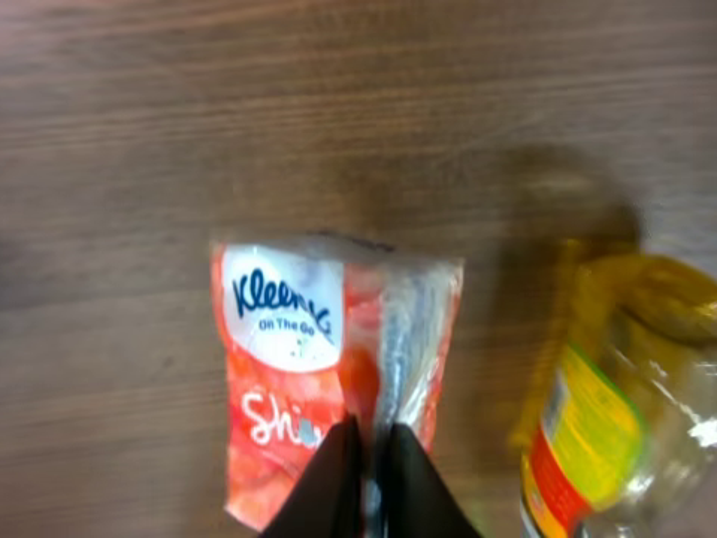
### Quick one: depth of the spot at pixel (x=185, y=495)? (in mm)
245mm, roughly.

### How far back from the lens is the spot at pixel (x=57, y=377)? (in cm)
Close to 19.3cm.

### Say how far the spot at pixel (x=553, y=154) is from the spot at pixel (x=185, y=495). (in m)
Just about 0.231m.

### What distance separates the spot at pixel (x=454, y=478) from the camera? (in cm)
Around 25.2cm.

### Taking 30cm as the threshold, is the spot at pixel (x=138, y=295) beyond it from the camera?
No

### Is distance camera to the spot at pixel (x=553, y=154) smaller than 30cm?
Yes

